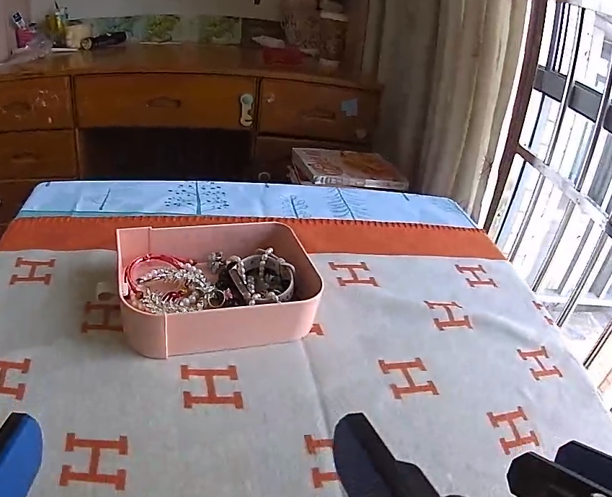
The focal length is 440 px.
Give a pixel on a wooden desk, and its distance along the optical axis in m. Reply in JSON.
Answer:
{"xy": [171, 121], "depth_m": 1.117}

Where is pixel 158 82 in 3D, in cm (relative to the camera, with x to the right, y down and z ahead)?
(-36.1, -44.2, 105.4)

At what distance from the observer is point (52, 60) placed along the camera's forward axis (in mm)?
1085

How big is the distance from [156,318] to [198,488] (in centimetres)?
13.1

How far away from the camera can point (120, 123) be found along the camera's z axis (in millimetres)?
1093

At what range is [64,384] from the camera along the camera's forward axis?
0.294 m

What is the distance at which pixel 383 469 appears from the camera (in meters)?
0.090

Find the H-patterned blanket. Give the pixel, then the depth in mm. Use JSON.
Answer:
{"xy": [222, 459], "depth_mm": 274}

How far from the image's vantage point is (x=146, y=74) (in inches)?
40.74

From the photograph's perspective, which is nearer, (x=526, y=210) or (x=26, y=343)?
(x=26, y=343)

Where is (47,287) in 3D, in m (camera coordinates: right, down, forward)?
(-0.252, 0.036, 0.381)

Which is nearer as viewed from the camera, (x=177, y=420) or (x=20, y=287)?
(x=177, y=420)

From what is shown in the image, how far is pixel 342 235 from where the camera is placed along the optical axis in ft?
1.824

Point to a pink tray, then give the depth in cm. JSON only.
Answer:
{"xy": [222, 337], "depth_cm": 35.1}

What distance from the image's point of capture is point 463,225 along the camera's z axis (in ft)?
2.149

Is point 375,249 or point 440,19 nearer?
point 375,249

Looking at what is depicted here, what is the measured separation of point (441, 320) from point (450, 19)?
2.157 ft

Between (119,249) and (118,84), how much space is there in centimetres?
85.0

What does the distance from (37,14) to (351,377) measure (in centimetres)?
165.7

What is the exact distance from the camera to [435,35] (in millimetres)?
937
